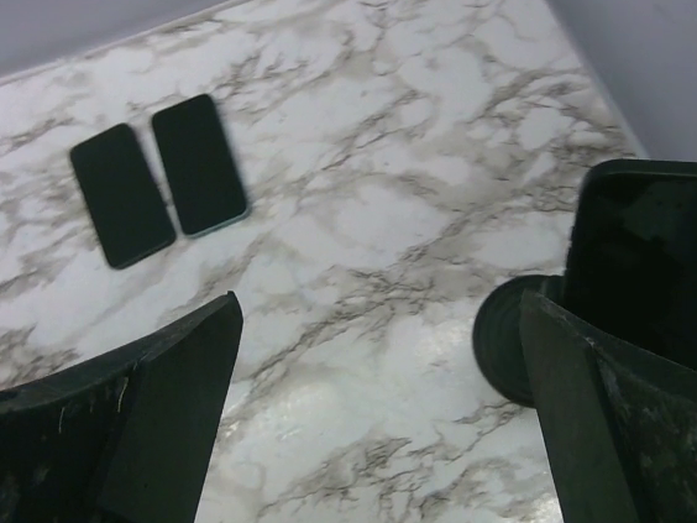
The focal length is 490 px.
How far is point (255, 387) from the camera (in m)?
0.42
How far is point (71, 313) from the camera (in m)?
0.45
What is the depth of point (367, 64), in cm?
51.3
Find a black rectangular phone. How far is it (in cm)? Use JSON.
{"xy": [127, 210], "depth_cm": 47.1}
